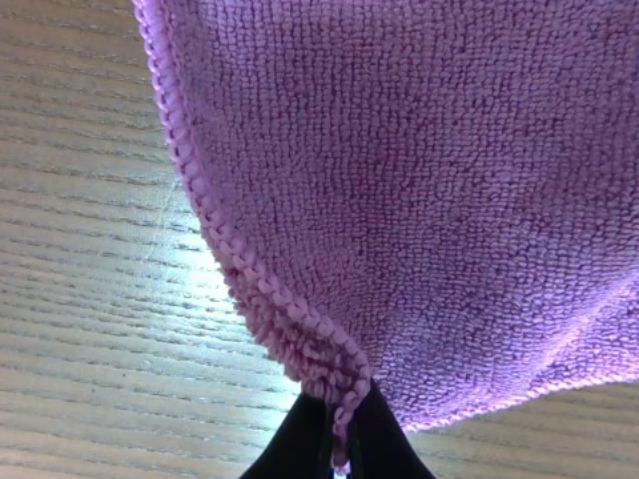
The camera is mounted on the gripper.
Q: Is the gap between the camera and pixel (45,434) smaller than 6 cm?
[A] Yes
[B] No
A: B
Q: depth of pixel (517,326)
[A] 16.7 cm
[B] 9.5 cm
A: B
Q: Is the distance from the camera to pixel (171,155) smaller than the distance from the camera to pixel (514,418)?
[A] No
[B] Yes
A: B
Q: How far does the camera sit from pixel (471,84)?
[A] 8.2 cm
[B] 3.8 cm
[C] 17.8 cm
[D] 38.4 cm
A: A
